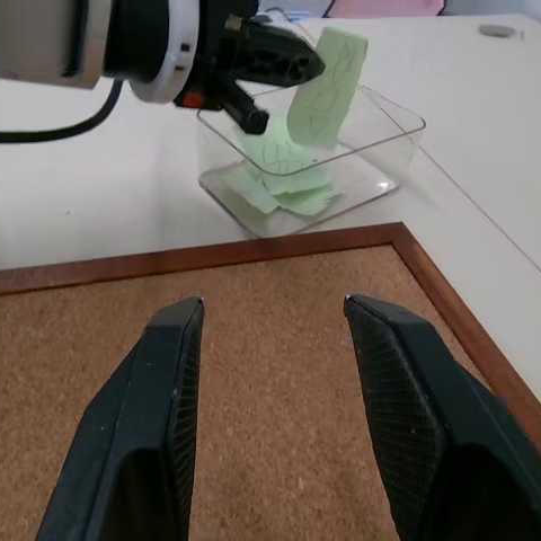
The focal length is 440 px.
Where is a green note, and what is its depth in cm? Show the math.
Position in the image: (322, 100)
Endpoints: (305, 145), (348, 33)
Size in pixels = √((348 − 305)² + (145 − 33)²) = 120 px
Physical size ≈ 7.7 cm
Distance from the camera = focal length × physical size / size in pixels = 440 × 7.7 / 120 = 28.2 cm
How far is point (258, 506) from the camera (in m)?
0.176
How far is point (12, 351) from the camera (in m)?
0.224
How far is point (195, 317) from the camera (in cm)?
8.6
